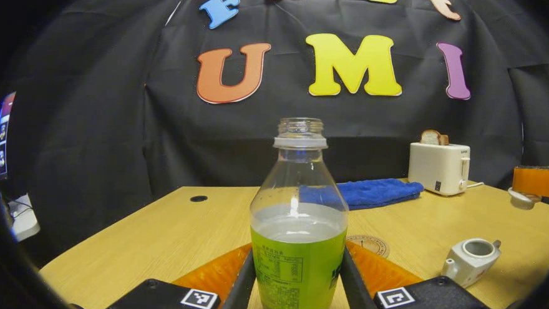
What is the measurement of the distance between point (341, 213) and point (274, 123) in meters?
0.540

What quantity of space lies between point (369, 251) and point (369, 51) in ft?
2.364

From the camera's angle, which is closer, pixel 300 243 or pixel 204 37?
pixel 300 243

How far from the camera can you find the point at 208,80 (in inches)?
25.75

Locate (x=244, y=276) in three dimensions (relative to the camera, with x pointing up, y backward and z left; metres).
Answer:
(-0.077, -0.091, 0.019)

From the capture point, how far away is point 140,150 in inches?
24.99

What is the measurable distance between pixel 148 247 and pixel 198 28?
0.923 metres

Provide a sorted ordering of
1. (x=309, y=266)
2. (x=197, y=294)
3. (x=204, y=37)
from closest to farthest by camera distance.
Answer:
(x=197, y=294), (x=309, y=266), (x=204, y=37)

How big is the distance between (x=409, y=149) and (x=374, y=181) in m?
0.222

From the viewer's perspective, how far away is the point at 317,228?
0.293ft

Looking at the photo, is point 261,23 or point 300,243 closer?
point 300,243

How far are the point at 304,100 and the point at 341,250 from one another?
0.569 metres

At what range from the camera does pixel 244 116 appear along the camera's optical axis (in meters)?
0.632

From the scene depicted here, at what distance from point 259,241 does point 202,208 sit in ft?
1.330

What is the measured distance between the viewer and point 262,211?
0.100 meters

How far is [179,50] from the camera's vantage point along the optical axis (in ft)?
2.173

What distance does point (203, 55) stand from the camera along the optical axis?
66.1 centimetres

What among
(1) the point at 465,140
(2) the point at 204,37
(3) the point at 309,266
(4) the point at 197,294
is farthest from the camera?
(2) the point at 204,37

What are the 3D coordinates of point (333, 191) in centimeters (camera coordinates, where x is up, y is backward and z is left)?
(-2.2, -10.1, -3.1)

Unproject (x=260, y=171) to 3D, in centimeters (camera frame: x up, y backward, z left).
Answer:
(-6.3, -64.5, 4.7)

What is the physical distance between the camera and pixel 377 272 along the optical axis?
0.080m

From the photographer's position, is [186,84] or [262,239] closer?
[262,239]

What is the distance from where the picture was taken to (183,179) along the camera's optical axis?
691mm
